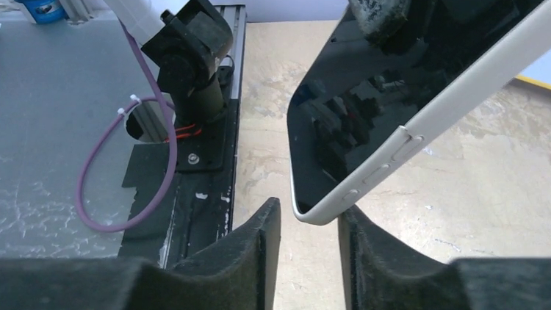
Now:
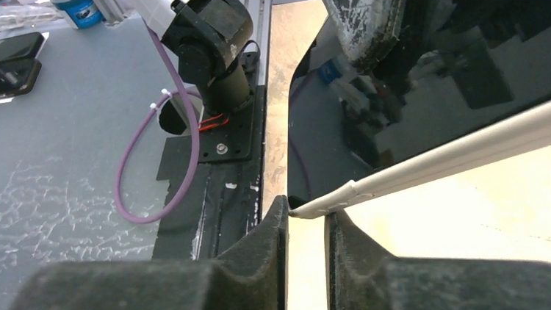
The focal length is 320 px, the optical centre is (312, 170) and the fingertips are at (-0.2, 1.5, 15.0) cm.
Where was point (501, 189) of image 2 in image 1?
[452, 208]
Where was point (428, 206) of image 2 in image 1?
[389, 222]
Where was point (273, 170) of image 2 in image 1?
[245, 183]
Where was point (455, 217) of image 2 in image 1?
[412, 232]
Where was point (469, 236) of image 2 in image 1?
[425, 249]
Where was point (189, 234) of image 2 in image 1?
[157, 243]
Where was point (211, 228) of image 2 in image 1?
[179, 238]
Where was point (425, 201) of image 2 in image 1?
[386, 217]
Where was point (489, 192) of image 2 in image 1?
[442, 211]
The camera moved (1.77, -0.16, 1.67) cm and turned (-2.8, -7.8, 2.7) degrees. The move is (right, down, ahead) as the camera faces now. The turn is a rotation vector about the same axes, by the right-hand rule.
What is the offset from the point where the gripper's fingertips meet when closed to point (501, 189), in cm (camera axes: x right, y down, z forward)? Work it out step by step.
In image 1: (452, 208)
Lens distortion: small
With the camera's turn undone = (452, 208) rotated by (2.8, 7.8, -2.7) degrees = (508, 186)
Disparity in x = 508 − 501 = 7 px, too small to triangulate
Depth ≈ 32.9 cm
Right of the camera ≈ 19.6 cm
Down from the camera ≈ 1.9 cm
From the fingertips = (right, down, depth) − fingertips = (19.6, 1.9, 32.9) − (-0.2, 1.5, 15.0) = (19.8, 0.4, 17.9) cm
Between the fingers? no
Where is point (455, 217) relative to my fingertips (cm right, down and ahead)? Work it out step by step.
In image 1: (412, 232)
Lens distortion: small
With the camera's turn undone = (412, 232) rotated by (2.8, 7.8, -2.7) degrees = (464, 213)
Disparity in x = 464 − 455 = 9 px, too small to triangulate
Depth ≈ 31.9 cm
Right of the camera = (x − centre x) × depth ÷ focal length = (455 − 312) × 31.9 ÷ 320 = 14.3 cm
Down from the camera = (y − centre y) × depth ÷ focal length = (217 − 170) × 31.9 ÷ 320 = 4.7 cm
From the fingertips = (right, down, depth) − fingertips = (14.3, 4.7, 31.9) − (-0.2, 1.5, 15.0) = (14.5, 3.2, 16.9) cm
Between the fingers? no
